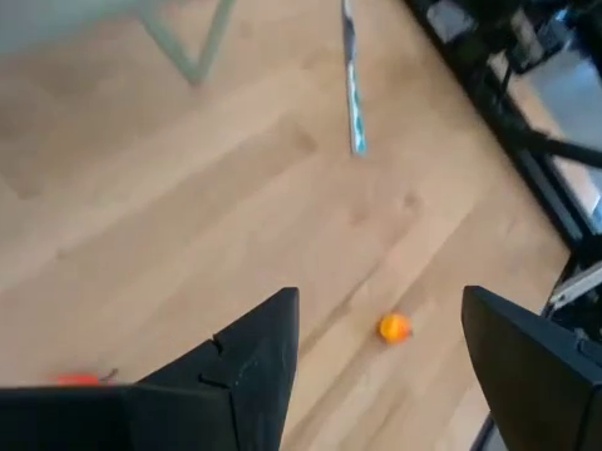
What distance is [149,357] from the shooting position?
13.19 inches

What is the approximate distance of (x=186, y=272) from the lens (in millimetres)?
363

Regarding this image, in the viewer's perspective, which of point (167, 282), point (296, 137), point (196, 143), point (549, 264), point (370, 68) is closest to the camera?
point (167, 282)

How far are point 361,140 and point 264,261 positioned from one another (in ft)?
0.637

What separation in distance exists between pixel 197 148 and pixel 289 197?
10.0 centimetres

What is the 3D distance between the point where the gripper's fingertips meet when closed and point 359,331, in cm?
32.9

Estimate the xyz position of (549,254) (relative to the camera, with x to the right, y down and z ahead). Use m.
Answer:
(0.391, 0.046, 0.600)

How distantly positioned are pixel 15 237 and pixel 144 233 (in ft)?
0.285

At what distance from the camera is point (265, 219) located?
40.6 cm

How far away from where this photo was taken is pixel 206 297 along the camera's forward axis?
365 millimetres

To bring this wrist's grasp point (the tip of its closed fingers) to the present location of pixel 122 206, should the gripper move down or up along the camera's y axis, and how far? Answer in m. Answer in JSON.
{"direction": "up", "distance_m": 0.036}

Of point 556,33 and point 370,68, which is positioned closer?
point 556,33

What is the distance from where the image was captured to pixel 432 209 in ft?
1.668

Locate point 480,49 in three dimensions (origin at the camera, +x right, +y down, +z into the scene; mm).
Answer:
(259, -254, 561)

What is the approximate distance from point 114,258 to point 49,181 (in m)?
0.077

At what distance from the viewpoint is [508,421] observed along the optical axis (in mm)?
79

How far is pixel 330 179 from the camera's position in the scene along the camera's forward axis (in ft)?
1.482

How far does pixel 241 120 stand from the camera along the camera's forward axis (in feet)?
1.383

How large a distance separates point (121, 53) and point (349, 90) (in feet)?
0.810

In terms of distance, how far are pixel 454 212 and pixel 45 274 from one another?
0.449 meters

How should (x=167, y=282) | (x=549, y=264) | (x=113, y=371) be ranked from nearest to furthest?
(x=113, y=371) < (x=167, y=282) < (x=549, y=264)

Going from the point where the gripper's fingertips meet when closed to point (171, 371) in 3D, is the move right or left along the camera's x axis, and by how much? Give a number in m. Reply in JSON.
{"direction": "left", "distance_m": 0.041}

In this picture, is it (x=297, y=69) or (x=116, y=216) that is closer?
(x=116, y=216)

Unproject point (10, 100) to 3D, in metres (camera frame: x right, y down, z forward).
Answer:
(-0.225, -0.097, 0.339)

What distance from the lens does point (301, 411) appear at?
1.230 ft

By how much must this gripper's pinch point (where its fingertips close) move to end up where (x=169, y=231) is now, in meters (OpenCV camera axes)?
(-0.134, -0.015, 0.258)
